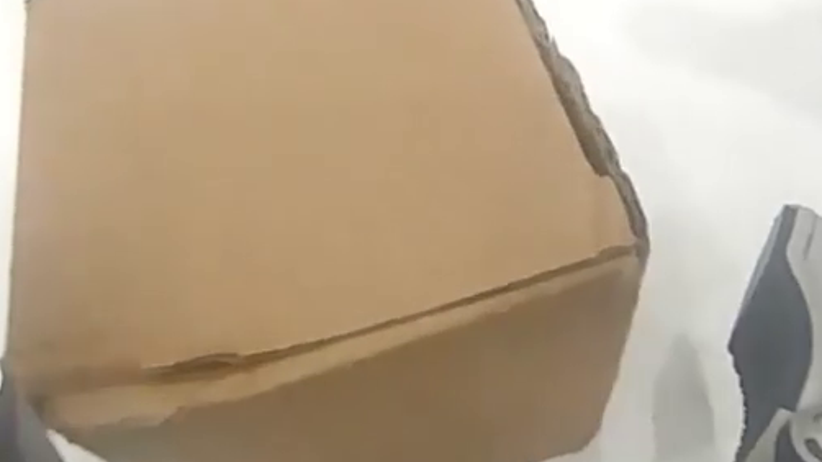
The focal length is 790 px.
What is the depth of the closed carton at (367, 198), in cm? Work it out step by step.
Real span ≈ 8.1 cm
Edges: (9, 322), (597, 119)
Span in the image = √((597 − 9)² + (322 − 119)²) = 622 px
Depth = focal length × real span / span in the image = 790 × 8.1 / 622 = 10.3 cm
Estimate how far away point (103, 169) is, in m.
0.11
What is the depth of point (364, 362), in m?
0.09
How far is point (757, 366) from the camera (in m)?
0.11
